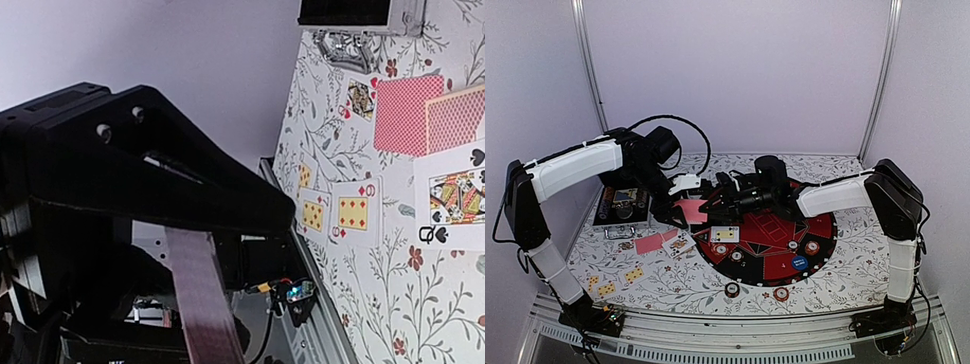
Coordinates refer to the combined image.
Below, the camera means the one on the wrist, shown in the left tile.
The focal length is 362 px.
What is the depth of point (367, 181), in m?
0.32
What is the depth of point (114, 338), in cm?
13.3
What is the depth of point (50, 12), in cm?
45.8
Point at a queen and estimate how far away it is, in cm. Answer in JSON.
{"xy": [464, 198], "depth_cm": 18.2}
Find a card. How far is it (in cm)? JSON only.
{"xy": [210, 341], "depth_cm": 7.6}
